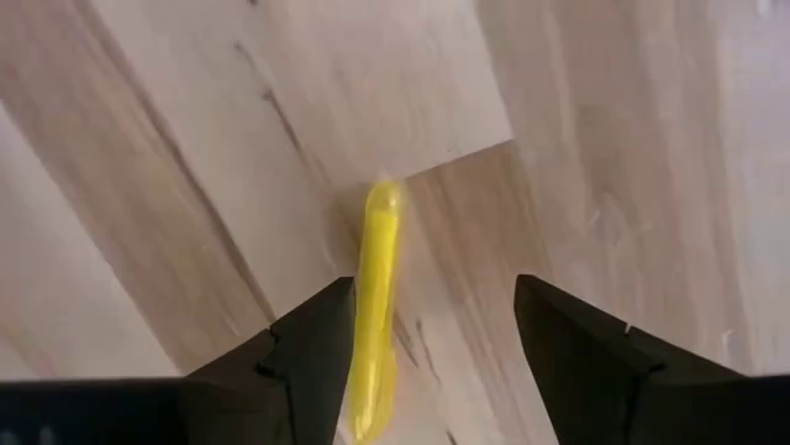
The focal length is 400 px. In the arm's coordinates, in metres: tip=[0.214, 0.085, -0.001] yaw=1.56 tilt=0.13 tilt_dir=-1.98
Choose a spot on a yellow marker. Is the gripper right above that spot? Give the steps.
Yellow marker: at (375, 308)
Spot straight below the gripper: (443, 254)
Offset right in the image ~ -0.020 m
Offset up in the image ~ -0.013 m
Image right, in the arm's axes = (cos(yaw), sin(yaw)) = (cos(1.56), sin(1.56)) = (0.011, 1.000)
Image up, in the arm's axes = (-sin(yaw), cos(yaw)) = (-1.000, 0.011)
Move = offset right * image right + offset up * image up = -0.020 * (0.011, 1.000) + (-0.013) * (-1.000, 0.011) = (0.013, -0.020) m
Target = tip + move = (0.214, 0.085) + (0.013, -0.020) = (0.227, 0.065) m
Distance to move = sqrt(0.013**2 + (-0.020)**2) = 0.024 m
Lined up (within 0.02 m)? 0.024 >= 0.02, so no
